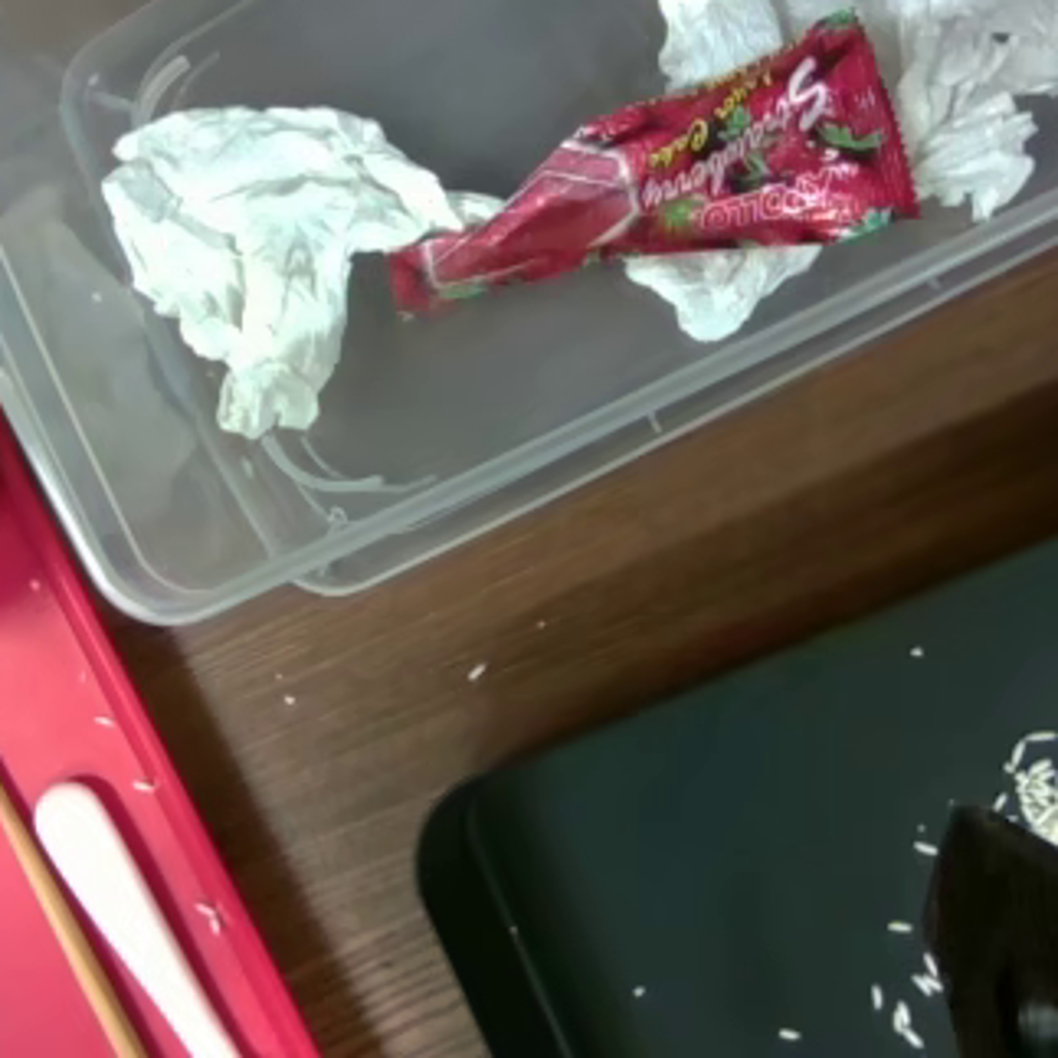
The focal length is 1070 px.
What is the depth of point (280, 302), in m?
0.293
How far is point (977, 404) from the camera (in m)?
0.292
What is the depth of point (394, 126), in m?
0.317
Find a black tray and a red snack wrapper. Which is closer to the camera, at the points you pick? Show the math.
Black tray: pixel (673, 872), depth ≈ 29.9 cm
Red snack wrapper: pixel (738, 162), depth ≈ 27.1 cm
Depths: 27.1 < 29.9
Closer to the camera: red snack wrapper
